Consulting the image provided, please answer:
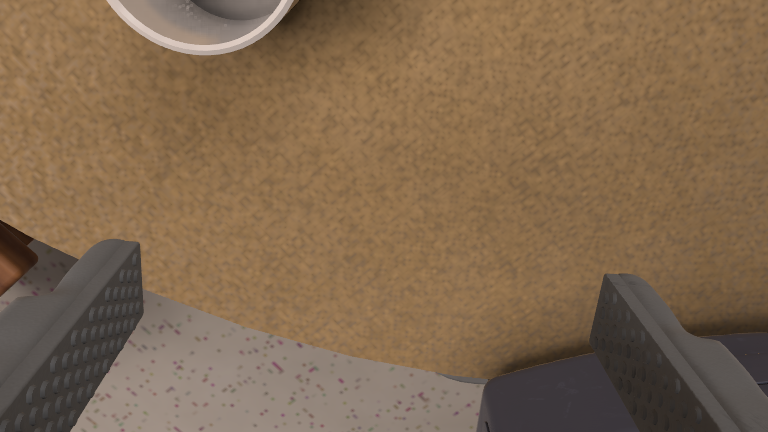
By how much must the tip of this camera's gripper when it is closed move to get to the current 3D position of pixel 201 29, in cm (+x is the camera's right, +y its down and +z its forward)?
(-8.0, -10.3, 13.7)

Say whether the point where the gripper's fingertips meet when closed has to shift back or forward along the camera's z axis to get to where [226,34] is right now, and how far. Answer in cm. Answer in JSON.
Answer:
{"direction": "forward", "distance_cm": 13.0}

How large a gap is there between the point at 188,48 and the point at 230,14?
83 millimetres

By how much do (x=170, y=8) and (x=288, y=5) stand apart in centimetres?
7.5

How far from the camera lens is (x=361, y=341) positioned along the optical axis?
0.421 meters

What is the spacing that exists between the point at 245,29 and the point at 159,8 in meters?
0.038

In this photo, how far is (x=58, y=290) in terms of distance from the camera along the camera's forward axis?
0.430 feet

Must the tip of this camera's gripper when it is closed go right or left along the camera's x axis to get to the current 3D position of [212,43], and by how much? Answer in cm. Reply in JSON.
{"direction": "left", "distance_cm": 6.7}

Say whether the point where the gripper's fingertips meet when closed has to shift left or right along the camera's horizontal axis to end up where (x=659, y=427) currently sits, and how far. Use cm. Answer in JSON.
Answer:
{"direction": "right", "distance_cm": 5.6}

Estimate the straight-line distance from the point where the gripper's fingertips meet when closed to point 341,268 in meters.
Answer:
0.240

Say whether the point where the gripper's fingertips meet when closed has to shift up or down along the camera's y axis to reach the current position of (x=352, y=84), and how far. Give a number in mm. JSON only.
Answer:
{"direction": "up", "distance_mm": 90}

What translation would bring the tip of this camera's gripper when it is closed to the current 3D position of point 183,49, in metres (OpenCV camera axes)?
(-0.078, -0.086, 0.103)

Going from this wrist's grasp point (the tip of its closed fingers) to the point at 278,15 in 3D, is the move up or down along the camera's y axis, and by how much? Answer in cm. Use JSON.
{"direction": "up", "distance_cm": 9.8}

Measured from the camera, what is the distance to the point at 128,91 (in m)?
0.360

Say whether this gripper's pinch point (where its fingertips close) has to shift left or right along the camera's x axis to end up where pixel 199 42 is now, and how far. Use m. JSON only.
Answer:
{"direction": "left", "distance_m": 0.073}

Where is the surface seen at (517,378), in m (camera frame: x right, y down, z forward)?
(0.080, 0.098, 0.399)

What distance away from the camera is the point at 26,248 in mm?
697

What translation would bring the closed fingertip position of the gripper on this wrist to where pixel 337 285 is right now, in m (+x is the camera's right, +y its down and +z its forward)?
(-0.026, 0.024, 0.243)

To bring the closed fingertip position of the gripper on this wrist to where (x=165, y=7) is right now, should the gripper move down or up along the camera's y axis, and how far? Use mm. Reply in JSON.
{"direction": "up", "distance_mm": 113}

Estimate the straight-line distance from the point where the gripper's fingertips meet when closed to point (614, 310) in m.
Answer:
0.057
